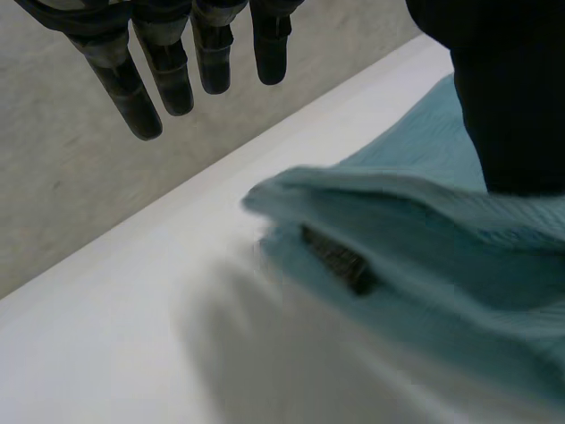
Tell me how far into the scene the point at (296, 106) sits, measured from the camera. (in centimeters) 70.5
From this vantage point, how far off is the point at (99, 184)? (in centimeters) 55.6
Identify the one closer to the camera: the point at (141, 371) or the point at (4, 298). point at (141, 371)
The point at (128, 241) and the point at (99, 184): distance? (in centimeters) 12.7
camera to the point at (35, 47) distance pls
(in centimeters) 49.2
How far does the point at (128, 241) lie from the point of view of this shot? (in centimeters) 49.5
